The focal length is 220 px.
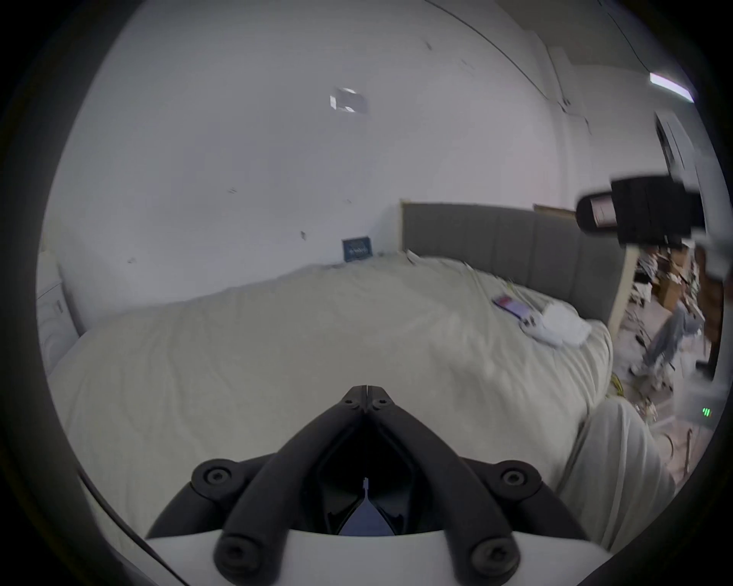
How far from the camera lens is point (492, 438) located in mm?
249

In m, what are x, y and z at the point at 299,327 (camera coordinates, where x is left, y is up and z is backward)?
(0.183, -0.091, -0.567)

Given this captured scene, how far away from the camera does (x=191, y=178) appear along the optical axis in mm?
708

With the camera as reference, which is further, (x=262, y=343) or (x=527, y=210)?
(x=527, y=210)

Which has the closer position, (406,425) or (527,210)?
(406,425)

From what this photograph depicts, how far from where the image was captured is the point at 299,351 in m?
0.47

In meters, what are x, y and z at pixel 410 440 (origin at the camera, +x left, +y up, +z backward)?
(-0.015, -0.051, -0.063)

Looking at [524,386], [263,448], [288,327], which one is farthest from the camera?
[288,327]

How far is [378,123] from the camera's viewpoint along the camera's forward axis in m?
1.05

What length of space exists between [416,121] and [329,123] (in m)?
0.63

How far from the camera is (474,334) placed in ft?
1.62

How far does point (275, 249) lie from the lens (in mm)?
1038

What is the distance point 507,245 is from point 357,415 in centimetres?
81.7

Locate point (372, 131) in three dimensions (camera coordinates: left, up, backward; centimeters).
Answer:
(-3.3, 96.4, -105.2)

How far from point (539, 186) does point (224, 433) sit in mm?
3265

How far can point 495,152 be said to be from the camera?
1568mm

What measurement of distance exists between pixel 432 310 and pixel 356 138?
1.05m

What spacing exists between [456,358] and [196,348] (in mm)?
656

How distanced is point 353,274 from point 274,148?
760 millimetres

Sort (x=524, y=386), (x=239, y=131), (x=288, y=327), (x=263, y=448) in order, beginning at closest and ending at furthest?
1. (x=263, y=448)
2. (x=524, y=386)
3. (x=288, y=327)
4. (x=239, y=131)

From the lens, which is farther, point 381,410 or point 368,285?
point 368,285

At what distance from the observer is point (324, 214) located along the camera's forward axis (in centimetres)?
110.4

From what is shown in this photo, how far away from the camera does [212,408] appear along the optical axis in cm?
29.7
